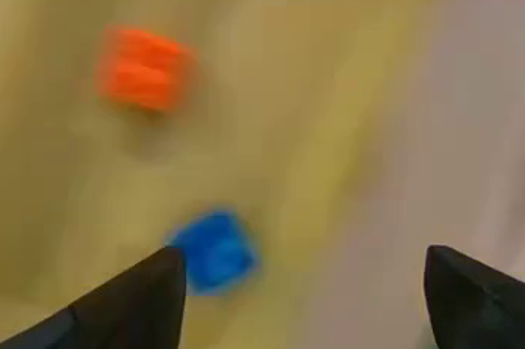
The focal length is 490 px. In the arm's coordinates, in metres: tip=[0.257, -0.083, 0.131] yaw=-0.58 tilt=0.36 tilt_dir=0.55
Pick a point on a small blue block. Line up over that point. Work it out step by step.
Small blue block: at (212, 240)
Spot straight below the gripper: (241, 216)
Gap right in the picture ≈ -0.016 m
Gap up in the picture ≈ -0.009 m
Picture right, in the arm's axes = (cos(yaw), sin(yaw)) = (cos(-0.58), sin(-0.58)) = (0.836, -0.548)
Picture up, in the arm's axes = (-sin(yaw), cos(yaw)) = (0.548, 0.836)
Move = gap right × picture right + gap up × picture up = -0.016 × (0.836, -0.548) + (-0.009) × (0.548, 0.836) = (-0.018, 0.001) m
Target = tip + move = (0.257, -0.083) + (-0.018, 0.001) = (0.239, -0.082) m
Distance to move = √((-0.018)² + 0.001²) = 0.018 m
Lined up to begin with (within 0.02 m)? 0.018 < 0.02, so yes
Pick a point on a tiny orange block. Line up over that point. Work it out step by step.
Tiny orange block: at (142, 73)
Spot straight below the gripper: (241, 216)
Gap right in the picture ≈ -0.046 m
Gap up in the picture ≈ 0.067 m
Picture right, in the arm's axes = (cos(yaw), sin(yaw)) = (cos(-0.58), sin(-0.58)) = (0.836, -0.548)
Picture up, in the arm's axes = (-sin(yaw), cos(yaw)) = (0.548, 0.836)
Move = gap right × picture right + gap up × picture up = -0.046 × (0.836, -0.548) + 0.067 × (0.548, 0.836) = (-0.002, 0.081) m
Target = tip + move = (0.257, -0.083) + (-0.002, 0.081) = (0.255, -0.002) m
Distance to move = √((-0.002)² + 0.081²) = 0.081 m
Lined up to begin with (within 0.02 m)? 0.081 ≥ 0.02, so no
